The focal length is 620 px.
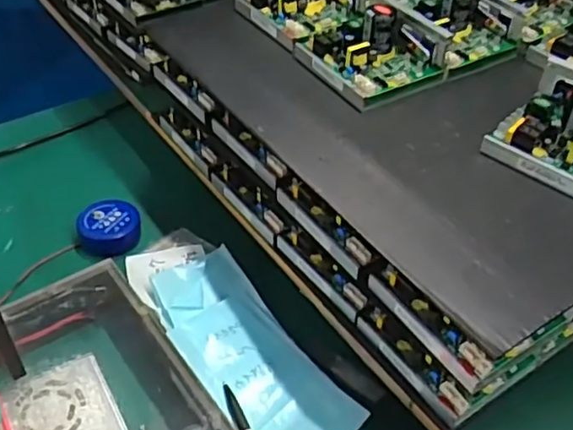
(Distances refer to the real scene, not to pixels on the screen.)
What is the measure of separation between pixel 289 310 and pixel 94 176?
318 millimetres

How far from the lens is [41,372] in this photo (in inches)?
19.81

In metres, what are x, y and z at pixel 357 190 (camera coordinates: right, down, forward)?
(0.055, -0.019, 0.478)

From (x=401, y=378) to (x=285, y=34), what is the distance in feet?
1.125

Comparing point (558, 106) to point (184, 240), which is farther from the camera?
point (184, 240)

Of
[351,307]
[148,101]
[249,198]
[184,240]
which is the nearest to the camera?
[351,307]

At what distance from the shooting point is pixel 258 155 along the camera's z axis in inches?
22.48

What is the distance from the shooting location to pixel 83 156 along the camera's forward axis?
0.796 meters

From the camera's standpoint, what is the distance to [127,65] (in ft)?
2.613

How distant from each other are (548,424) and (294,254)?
25.0 cm

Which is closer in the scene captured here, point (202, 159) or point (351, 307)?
point (351, 307)

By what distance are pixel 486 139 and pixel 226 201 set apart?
0.265 metres

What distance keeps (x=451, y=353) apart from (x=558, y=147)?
185 millimetres

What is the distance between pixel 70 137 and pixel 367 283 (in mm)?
509

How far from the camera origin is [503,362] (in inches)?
16.74

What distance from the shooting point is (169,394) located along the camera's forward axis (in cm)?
55.8

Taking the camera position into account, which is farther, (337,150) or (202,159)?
(202,159)

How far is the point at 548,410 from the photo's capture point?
1.607 feet

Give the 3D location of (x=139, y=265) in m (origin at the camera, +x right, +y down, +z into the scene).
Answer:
(-0.153, 0.053, 0.645)

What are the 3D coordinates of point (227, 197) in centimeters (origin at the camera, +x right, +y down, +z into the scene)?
(-6.0, -1.8, 63.0)

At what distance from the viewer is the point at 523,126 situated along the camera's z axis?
486 millimetres

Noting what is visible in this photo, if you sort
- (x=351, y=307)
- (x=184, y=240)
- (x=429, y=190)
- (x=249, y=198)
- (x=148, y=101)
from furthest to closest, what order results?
(x=148, y=101)
(x=184, y=240)
(x=249, y=198)
(x=351, y=307)
(x=429, y=190)

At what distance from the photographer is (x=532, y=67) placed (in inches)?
23.27
